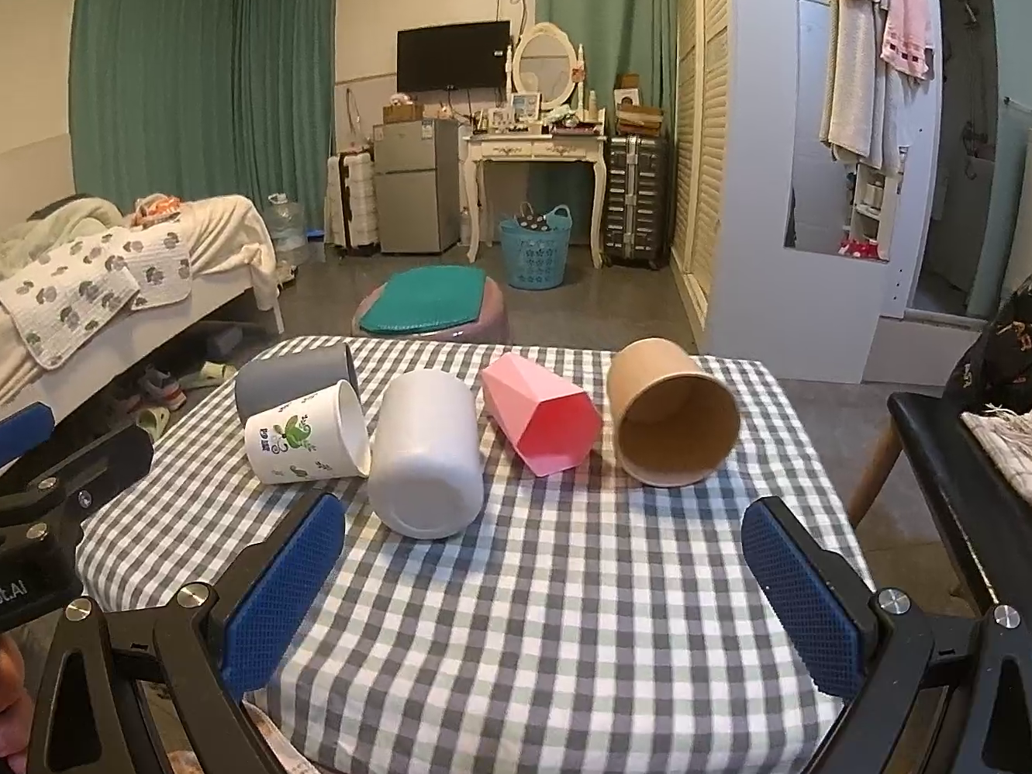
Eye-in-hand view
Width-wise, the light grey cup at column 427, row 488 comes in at 6.4 centimetres.
